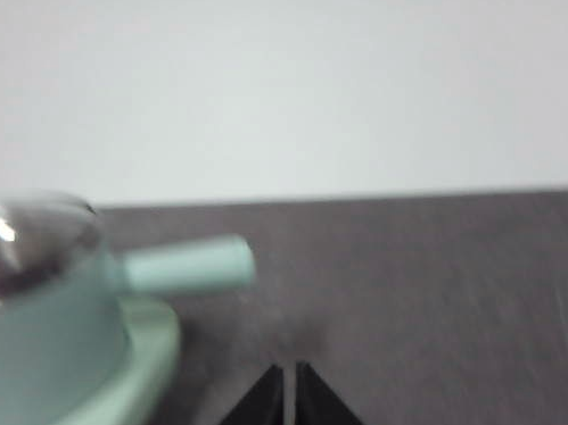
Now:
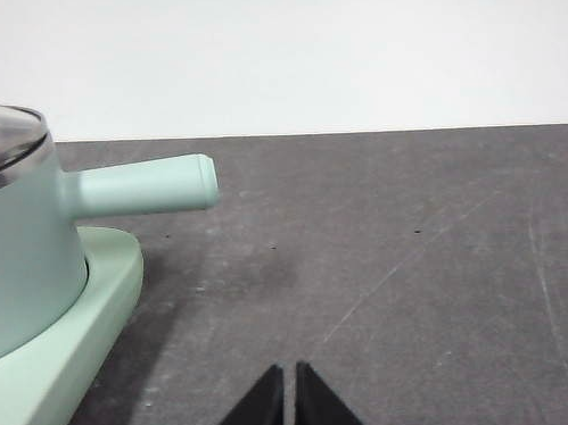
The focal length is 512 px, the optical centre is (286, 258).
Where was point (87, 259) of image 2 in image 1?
[126, 331]
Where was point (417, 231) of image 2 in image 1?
[444, 297]
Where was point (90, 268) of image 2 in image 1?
[129, 340]
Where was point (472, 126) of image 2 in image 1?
[502, 191]
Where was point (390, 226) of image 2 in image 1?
[419, 293]
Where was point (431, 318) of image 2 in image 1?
[458, 389]
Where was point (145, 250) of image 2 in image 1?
[183, 319]
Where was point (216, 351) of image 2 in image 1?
hidden
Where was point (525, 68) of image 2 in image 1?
[551, 135]
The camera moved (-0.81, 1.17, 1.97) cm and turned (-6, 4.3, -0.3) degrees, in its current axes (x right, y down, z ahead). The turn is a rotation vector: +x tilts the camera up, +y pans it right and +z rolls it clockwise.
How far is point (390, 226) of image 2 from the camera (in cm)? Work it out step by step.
Same point in image 1: (419, 293)
Lens distortion: small
Corrected for the turn = (419, 293) rotated by (6, -4.3, 0.3) degrees = (378, 240)
Disparity in y = 240 - 226 = 14 px
Pixels from centre = 240 - 258 = -18 px
Depth = (focal length × move down - pixels from centre × move ahead) / disparity = (512 × 1.17 - (-18) × 1.97) / 14 = (599.04 - (-35.46)) / 14 = 634.5 / 14 = 45.3 cm
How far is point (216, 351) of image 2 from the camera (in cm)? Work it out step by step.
Same point in image 1: hidden, so can't triangulate
Depth ≈ 32.7 cm
